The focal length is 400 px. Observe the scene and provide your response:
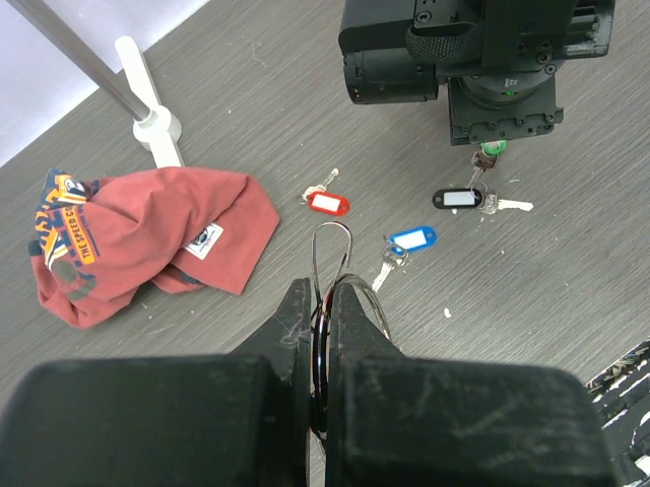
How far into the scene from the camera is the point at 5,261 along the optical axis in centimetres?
55.7

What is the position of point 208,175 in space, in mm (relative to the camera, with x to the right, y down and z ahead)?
(-121, -73, 412)

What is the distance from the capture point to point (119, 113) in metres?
0.589

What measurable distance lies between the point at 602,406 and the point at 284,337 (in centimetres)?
34.7

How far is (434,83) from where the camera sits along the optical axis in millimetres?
229

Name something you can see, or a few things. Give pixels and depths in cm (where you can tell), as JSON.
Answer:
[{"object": "keyring", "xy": [332, 226]}, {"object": "black-tagged key", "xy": [459, 198], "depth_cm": 40.4}, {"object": "blue-tagged key", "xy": [411, 240], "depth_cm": 40.4}, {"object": "red-tagged key", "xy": [327, 201], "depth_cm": 44.3}]

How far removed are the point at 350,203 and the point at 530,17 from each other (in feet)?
0.947

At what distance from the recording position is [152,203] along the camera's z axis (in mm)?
384

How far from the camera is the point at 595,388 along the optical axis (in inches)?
12.85

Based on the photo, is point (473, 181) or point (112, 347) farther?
point (112, 347)

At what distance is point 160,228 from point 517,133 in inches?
12.94

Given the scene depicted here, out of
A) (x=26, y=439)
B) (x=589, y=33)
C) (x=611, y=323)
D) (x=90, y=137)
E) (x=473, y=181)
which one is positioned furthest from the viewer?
(x=90, y=137)

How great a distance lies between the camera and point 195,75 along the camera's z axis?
57.0 centimetres

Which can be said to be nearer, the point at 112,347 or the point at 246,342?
the point at 246,342

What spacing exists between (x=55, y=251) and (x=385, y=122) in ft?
1.264

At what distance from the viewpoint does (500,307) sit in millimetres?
365

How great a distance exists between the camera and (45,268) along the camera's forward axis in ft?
1.475

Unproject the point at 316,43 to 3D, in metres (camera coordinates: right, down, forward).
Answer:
(-0.012, -0.270, 0.527)
